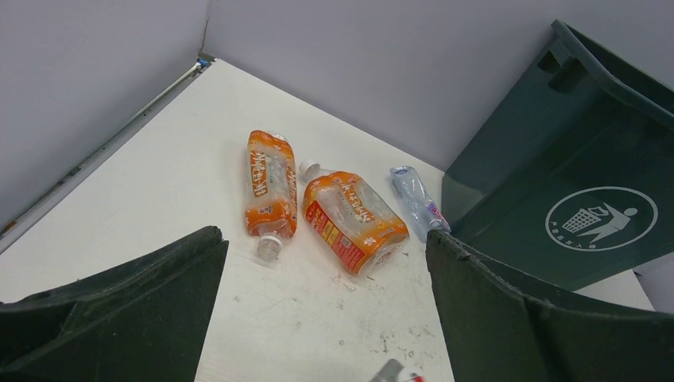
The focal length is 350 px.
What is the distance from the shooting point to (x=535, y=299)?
7.4 cm

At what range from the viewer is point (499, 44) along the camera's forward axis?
59.3 cm

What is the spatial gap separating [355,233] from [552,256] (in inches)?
13.68

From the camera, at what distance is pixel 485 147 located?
2.004 ft

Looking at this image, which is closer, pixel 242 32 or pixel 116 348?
pixel 116 348

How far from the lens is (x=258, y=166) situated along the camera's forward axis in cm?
48.6

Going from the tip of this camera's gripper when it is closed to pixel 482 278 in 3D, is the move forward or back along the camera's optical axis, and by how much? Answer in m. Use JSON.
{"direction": "back", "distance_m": 0.058}

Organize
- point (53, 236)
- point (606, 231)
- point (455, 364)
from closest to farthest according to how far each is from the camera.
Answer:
point (455, 364), point (53, 236), point (606, 231)

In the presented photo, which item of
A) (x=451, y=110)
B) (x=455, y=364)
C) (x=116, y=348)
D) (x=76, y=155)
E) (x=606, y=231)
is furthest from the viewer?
(x=451, y=110)

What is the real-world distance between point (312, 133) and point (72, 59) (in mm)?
383

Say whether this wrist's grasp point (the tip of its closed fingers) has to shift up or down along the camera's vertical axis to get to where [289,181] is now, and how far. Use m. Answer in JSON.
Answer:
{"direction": "up", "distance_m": 0.038}

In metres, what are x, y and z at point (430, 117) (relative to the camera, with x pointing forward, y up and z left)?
(0.703, 0.159, -0.195)

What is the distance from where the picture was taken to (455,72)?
0.636 metres

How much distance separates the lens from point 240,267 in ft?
1.399

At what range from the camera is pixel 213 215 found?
0.459 m

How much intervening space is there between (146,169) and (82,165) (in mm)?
80

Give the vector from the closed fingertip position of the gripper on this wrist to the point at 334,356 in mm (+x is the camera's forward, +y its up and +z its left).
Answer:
(255, -173, -4)

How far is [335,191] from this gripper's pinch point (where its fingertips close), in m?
0.340

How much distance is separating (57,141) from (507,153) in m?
0.605

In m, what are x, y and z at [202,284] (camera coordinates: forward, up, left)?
(0.125, -0.032, 0.048)

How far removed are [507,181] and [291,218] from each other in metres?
0.315

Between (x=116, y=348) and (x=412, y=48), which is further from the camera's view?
(x=412, y=48)

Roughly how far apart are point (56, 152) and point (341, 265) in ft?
1.264

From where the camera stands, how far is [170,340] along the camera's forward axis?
102mm

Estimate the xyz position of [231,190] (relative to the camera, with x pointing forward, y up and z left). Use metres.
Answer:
(0.497, 0.007, 0.149)

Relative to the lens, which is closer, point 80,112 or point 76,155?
point 80,112

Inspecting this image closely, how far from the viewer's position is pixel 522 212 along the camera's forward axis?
51.3cm
